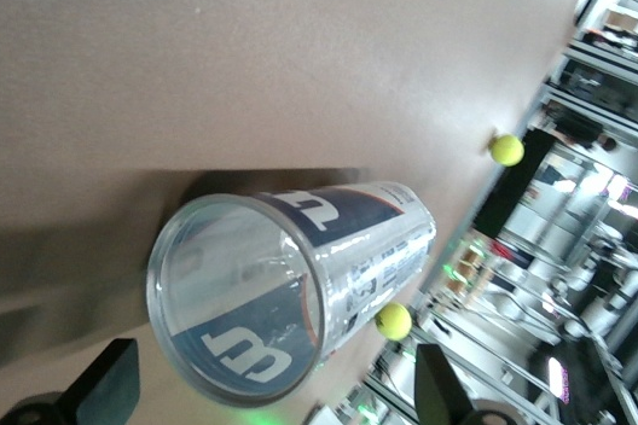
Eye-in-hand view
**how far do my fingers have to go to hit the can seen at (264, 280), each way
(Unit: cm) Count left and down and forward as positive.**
(+0.9, -1.8, +5.1)

